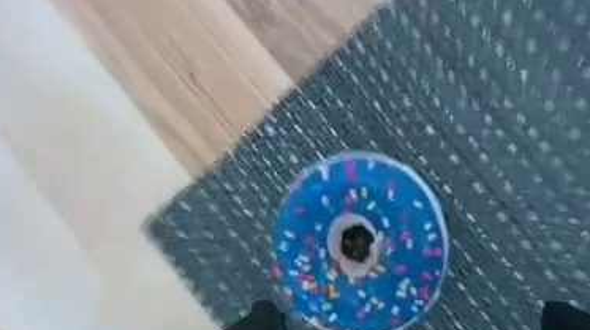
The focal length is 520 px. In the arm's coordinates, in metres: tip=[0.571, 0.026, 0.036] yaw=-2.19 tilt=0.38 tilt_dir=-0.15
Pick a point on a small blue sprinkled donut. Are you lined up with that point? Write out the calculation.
Small blue sprinkled donut: pixel (361, 262)
Going straight down, the gripper lands at: (426, 304)
Error right in the image ~ -0.018 m
Error up in the image ~ 0.011 m
Image right, in the arm's axes = (cos(yaw), sin(yaw)) = (cos(-2.19), sin(-2.19)) = (-0.580, -0.814)
Image up, in the arm's axes = (-sin(yaw), cos(yaw)) = (0.814, -0.580)
Move = error right * image right + error up * image up = -0.018 * (-0.580, -0.814) + 0.011 * (0.814, -0.580) = (0.019, 0.008) m
New position = tip + move = (0.571, 0.026) + (0.019, 0.008) = (0.590, 0.034) m
Distance to move = sqrt(0.019**2 + 0.008**2) = 0.021 m
Lined up (within 0.02 m)? 0.021 >= 0.02, so no
